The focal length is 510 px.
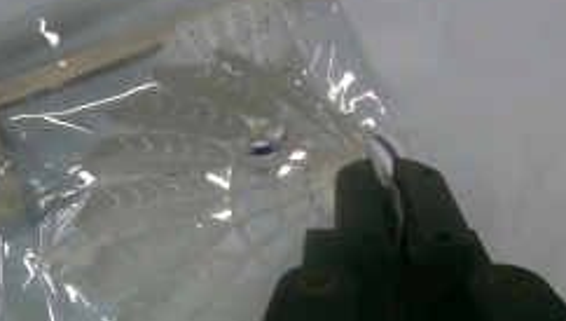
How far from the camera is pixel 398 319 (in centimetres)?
8.2

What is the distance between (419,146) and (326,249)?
22.3 centimetres

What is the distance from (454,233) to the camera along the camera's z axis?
0.263 feet

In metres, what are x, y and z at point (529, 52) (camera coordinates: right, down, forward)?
(0.160, -0.070, 0.316)

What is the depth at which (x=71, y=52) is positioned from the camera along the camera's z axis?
284 mm

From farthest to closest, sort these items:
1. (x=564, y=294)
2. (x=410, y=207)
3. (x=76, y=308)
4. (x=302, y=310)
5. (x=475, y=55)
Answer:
(x=475, y=55) → (x=564, y=294) → (x=76, y=308) → (x=410, y=207) → (x=302, y=310)

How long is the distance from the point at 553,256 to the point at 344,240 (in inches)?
10.23

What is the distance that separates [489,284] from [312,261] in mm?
29

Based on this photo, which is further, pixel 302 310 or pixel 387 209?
pixel 387 209

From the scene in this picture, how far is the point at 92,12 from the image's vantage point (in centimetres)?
29.1

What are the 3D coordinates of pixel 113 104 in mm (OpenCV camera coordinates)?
(-88, -29, 277)

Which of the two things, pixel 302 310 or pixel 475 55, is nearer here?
pixel 302 310

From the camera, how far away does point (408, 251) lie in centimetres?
8.3

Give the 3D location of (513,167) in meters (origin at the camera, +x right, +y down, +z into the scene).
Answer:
(0.141, 0.004, 0.299)

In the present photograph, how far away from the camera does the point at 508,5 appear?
0.32 m

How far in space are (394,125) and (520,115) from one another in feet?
0.28

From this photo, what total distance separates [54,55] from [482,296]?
0.27 metres

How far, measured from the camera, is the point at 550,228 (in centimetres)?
29.3

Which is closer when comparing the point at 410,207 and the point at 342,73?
the point at 410,207

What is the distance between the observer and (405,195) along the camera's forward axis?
0.316ft

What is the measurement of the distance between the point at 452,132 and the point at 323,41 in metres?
0.10

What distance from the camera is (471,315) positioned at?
0.07 meters

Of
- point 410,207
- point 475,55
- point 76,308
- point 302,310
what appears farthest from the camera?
point 475,55
